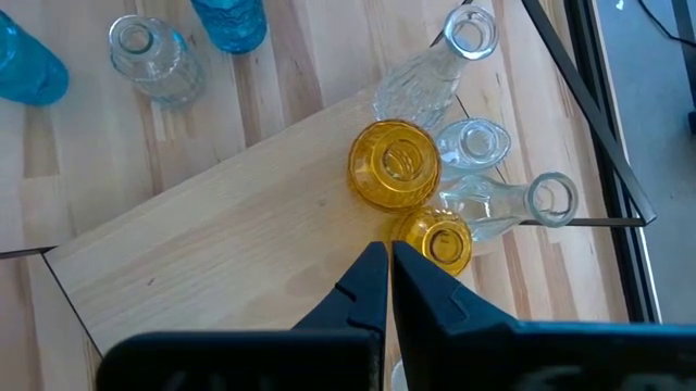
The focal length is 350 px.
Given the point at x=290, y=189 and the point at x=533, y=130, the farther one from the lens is the point at x=533, y=130.
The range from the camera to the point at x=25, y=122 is 344 mm.
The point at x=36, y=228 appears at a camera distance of 339 mm.
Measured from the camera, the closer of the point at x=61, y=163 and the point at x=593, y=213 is the point at x=61, y=163.
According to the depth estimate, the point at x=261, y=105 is 377 mm from the camera.
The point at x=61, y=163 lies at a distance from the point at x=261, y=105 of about 204 mm.
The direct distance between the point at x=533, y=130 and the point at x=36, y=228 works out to 541 mm.
